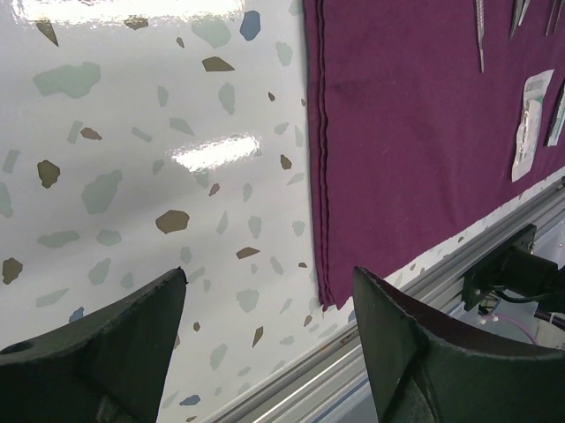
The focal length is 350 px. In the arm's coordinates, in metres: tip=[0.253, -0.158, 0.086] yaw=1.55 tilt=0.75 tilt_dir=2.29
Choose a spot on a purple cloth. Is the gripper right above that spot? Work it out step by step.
Purple cloth: at (412, 129)
Going straight down, the gripper lands at: (201, 217)
Error right in the picture ≈ 0.190 m
Error up in the picture ≈ 0.040 m
Picture right, in the arm's axes = (cos(yaw), sin(yaw)) = (cos(1.55), sin(1.55)) = (0.021, 1.000)
Picture up, in the arm's axes = (-sin(yaw), cos(yaw)) = (-1.000, 0.021)
Move = error right × picture right + error up × picture up = 0.190 × (0.021, 1.000) + 0.040 × (-1.000, 0.021) = (-0.036, 0.191) m
New position = tip + move = (0.253, -0.158) + (-0.036, 0.191) = (0.217, 0.033) m
Length of the move = √((-0.036)² + 0.191²) = 0.194 m
Lined up (within 0.02 m)? 0.194 ≥ 0.02, so no
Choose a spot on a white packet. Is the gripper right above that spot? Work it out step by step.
White packet: at (536, 84)
Going straight down, the gripper lands at: (201, 217)
Error right in the picture ≈ 0.427 m
Error up in the picture ≈ 0.079 m
Picture right, in the arm's axes = (cos(yaw), sin(yaw)) = (cos(1.55), sin(1.55)) = (0.021, 1.000)
Picture up, in the arm's axes = (-sin(yaw), cos(yaw)) = (-1.000, 0.021)
Move = error right × picture right + error up × picture up = 0.427 × (0.021, 1.000) + 0.079 × (-1.000, 0.021) = (-0.070, 0.429) m
New position = tip + move = (0.253, -0.158) + (-0.070, 0.429) = (0.183, 0.271) m
Length of the move = √((-0.070)² + 0.429²) = 0.435 m
Lined up (within 0.02 m)? 0.435 ≥ 0.02, so no
